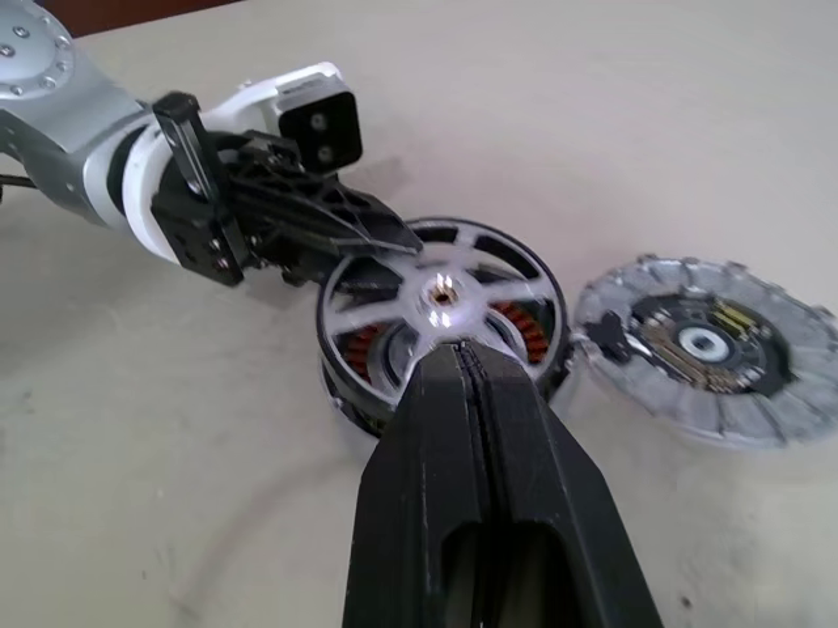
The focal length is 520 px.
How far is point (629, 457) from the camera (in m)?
0.177
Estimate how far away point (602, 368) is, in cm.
16.6
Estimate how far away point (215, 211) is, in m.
0.180
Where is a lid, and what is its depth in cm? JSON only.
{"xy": [705, 343], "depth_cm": 17.7}
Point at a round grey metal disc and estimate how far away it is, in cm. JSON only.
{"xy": [801, 412], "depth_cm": 15.5}
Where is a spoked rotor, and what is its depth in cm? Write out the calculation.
Location: (475, 284)
Edge pixels: (321, 344), (559, 289)
Apparent size = sqrt((559 - 321)^2 + (344 - 289)^2) = 244 px
Physical size: about 8.5 cm
Depth = focal length * physical size / apparent size = 520 * 8.5 / 244 = 18.1 cm
